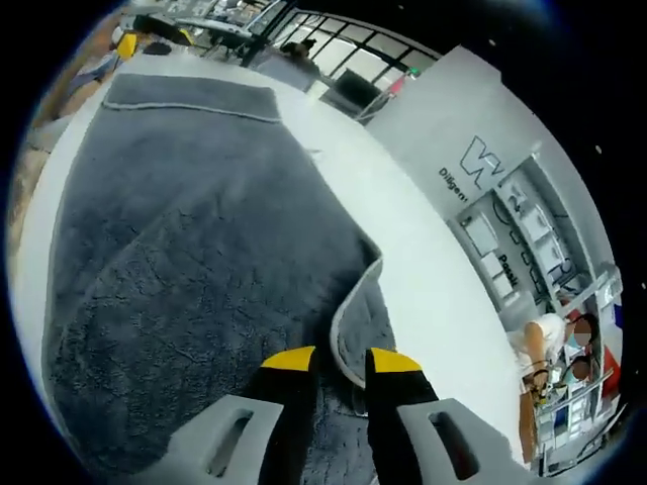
Is the towel at (182, 253) more remote from the camera than the spot at (466, 132)? Return JSON.
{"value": false}
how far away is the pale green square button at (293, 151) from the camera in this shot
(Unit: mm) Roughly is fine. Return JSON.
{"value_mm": null}
Checking: how far is the spot at (488, 230) from my camera right now? (Unit: mm) Roughly is fine. Return JSON.
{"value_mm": 1752}
In the actual world, the spot at (342, 195) is how far from the spot at (368, 220)? (Unit: mm) Roughly is fine. Return JSON.
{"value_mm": 55}
